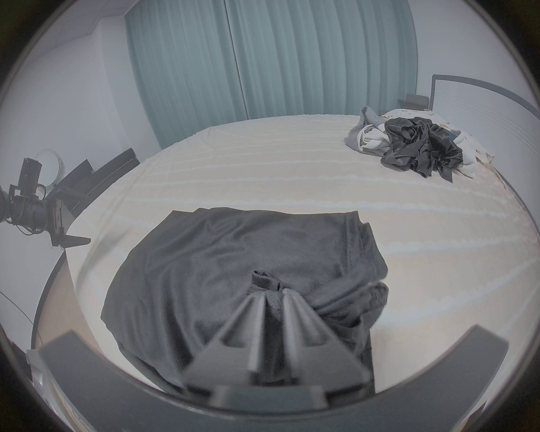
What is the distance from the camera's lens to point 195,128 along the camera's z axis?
5.290 feet

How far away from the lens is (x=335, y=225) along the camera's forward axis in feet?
0.47

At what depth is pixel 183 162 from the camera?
49.2 cm

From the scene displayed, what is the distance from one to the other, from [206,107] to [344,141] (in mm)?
1731

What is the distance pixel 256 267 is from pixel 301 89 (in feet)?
5.20

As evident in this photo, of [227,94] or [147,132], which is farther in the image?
[147,132]

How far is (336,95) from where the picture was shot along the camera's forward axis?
102.3cm

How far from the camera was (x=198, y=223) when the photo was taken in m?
0.16

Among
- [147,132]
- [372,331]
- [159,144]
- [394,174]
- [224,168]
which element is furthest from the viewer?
[159,144]

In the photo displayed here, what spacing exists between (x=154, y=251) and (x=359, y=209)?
0.922 ft

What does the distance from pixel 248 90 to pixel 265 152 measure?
4.415 feet

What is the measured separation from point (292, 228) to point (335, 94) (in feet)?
5.06

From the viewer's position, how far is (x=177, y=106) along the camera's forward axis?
1.41 meters

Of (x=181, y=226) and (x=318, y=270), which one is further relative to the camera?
(x=181, y=226)

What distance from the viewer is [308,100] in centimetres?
113.4

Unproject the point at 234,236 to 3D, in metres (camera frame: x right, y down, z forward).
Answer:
(-0.035, 0.021, 0.145)

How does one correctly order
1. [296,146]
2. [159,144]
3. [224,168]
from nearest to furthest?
[224,168]
[296,146]
[159,144]

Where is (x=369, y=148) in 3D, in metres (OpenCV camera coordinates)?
(0.259, -0.176, 0.309)

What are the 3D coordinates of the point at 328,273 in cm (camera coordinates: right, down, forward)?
(4.8, 4.6, 10.9)

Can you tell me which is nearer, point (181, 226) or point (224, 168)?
point (181, 226)

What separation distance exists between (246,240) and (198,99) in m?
2.01

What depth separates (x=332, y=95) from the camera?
1037 mm

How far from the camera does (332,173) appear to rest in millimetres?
272
